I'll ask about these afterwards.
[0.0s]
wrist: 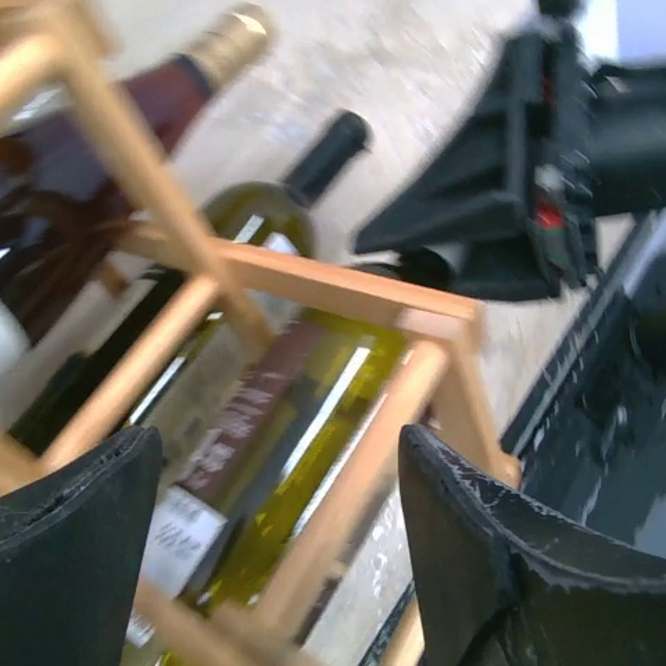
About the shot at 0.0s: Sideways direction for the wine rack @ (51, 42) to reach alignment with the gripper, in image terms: right.
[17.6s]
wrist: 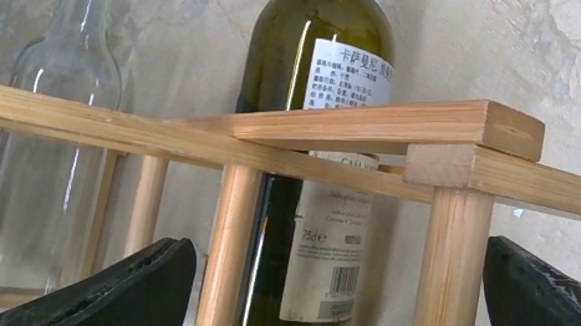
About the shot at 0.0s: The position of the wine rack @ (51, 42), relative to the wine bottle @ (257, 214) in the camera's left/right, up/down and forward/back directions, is 46 millimeters left, 18 millimeters up and 153 millimeters back.
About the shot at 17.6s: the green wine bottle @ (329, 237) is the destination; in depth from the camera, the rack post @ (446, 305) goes farther
